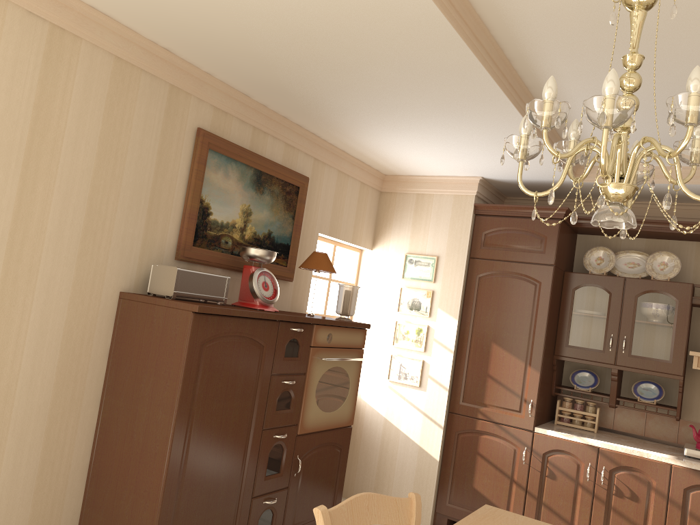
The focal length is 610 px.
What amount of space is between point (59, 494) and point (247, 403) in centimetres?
88

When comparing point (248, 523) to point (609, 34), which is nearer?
point (609, 34)

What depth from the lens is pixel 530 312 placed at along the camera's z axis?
4124 millimetres

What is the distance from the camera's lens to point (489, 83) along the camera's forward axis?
2676mm

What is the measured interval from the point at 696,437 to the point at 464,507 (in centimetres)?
154

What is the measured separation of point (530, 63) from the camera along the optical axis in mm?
2652

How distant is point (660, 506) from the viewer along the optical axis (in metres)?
3.58

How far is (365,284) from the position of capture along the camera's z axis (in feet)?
15.6

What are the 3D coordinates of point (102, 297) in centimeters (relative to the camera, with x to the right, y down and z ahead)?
(-111, 16, 272)

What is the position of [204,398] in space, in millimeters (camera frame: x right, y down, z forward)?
(-638, 596, 2651)

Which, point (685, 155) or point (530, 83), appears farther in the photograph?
point (530, 83)

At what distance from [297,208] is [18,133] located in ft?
5.87

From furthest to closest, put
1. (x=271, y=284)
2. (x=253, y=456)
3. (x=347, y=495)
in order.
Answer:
(x=347, y=495)
(x=271, y=284)
(x=253, y=456)

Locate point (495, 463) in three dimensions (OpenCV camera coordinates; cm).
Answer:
(98, 136, 410)

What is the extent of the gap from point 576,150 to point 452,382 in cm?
317

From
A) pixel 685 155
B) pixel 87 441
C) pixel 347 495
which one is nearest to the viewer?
pixel 685 155

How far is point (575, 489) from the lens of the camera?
151 inches

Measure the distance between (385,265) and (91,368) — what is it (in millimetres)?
2490

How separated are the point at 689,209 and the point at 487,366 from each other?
1.79 meters

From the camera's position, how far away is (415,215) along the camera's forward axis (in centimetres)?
463

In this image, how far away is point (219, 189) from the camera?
3257 mm

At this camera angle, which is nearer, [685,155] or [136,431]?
[685,155]

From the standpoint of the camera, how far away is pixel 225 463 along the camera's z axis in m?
2.81
